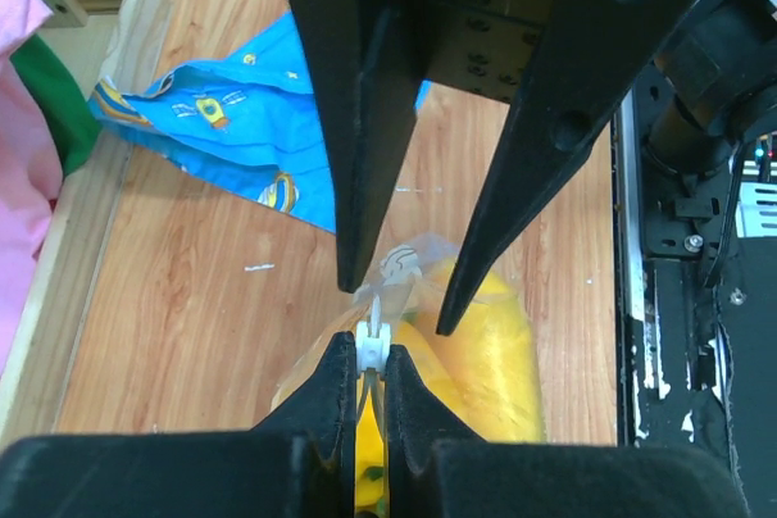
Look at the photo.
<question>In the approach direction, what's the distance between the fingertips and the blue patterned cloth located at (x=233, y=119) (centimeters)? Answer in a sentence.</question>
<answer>In the gripper's forward direction, the gap from the tips to the blue patterned cloth located at (x=233, y=119) measures 31.2 cm.</answer>
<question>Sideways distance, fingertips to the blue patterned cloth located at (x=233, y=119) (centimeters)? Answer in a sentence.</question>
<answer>Compared with the fingertips, the blue patterned cloth located at (x=233, y=119) sits off to the side by 13.0 cm to the left.</answer>
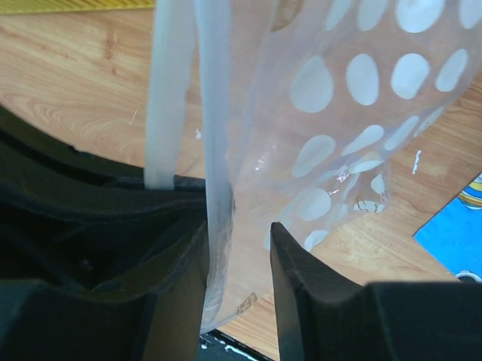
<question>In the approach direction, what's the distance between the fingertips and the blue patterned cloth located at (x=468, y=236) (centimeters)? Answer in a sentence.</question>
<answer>In the gripper's forward direction, the gap from the tips to the blue patterned cloth located at (x=468, y=236) measures 9.4 cm.</answer>
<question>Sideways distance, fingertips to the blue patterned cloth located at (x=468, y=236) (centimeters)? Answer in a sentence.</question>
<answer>Compared with the fingertips, the blue patterned cloth located at (x=468, y=236) sits off to the side by 23.6 cm to the right.</answer>
